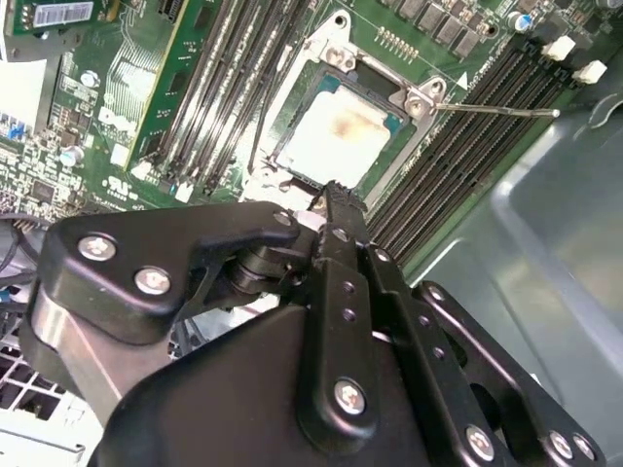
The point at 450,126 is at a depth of 20cm.
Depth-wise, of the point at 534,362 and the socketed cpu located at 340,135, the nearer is the point at 534,362.
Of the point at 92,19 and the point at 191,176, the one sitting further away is the point at 191,176.
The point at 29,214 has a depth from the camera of 23cm.
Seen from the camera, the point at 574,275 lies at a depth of 15cm.
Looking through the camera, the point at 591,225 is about 16cm away.
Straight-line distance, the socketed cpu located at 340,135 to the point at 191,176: 8cm.
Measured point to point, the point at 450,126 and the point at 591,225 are 8cm apart.
